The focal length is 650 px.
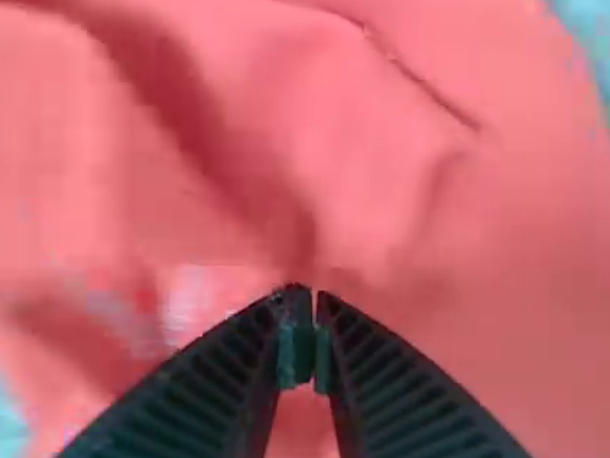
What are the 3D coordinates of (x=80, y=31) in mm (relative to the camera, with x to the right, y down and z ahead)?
(-41, -37, 122)

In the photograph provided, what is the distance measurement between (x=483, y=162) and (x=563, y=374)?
0.055 m

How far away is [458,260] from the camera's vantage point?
137mm

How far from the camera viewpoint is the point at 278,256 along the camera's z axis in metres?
0.138

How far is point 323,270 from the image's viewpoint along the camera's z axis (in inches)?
5.46

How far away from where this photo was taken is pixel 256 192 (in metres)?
0.134

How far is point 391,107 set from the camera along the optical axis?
127mm

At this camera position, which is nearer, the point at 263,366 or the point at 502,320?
the point at 263,366

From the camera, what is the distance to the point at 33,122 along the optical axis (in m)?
0.127

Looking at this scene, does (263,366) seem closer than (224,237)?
Yes

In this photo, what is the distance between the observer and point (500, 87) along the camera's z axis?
0.130m

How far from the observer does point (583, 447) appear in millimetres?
155

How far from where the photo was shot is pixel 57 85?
0.409ft

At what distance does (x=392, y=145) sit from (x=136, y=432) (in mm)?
70

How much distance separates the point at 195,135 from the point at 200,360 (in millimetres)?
45

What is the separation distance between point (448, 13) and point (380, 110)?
0.077 ft

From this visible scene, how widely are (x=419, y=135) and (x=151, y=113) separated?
53 mm

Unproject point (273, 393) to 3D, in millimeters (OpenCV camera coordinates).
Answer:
(-5, 29, 119)

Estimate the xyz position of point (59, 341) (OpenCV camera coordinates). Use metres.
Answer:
(-0.051, 0.023, 0.141)
